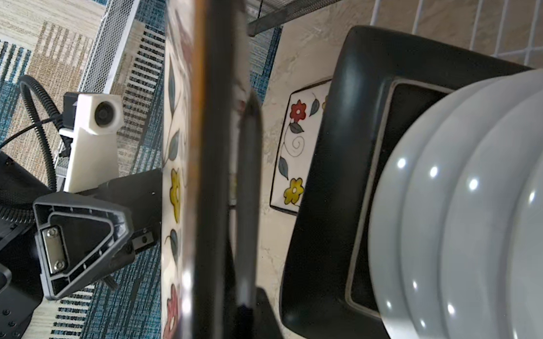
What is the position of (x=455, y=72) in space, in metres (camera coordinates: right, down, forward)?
(0.117, -0.060, 0.226)

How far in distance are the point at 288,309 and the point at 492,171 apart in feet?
0.458

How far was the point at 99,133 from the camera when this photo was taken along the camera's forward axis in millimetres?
259

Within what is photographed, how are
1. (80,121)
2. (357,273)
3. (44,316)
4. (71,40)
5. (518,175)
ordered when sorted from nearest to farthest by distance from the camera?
(518,175)
(357,273)
(80,121)
(71,40)
(44,316)

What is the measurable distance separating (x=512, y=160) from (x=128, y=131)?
0.689 metres

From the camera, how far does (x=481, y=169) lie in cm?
17.8

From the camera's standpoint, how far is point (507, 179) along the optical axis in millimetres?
169

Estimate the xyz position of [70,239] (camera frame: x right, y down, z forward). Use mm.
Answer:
(-135, 44, 211)

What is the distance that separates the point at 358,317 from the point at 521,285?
9.5 cm

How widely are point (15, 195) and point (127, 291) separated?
54.7 cm

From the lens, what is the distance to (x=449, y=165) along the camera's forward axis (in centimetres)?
19.1

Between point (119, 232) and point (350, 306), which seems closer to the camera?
point (119, 232)

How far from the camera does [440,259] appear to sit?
185mm

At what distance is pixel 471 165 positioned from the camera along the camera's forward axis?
0.596ft

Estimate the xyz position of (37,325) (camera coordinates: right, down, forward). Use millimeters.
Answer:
(-489, 304, 667)

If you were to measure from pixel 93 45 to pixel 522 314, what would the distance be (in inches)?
28.00

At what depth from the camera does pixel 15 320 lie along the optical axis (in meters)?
0.293

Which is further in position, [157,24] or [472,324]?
[157,24]

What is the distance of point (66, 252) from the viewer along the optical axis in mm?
211

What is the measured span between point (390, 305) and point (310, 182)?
0.080 m

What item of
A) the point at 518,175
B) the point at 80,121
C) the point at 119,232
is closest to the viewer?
the point at 518,175

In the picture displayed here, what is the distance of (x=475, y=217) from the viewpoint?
0.175 meters

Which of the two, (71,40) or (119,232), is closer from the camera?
(119,232)
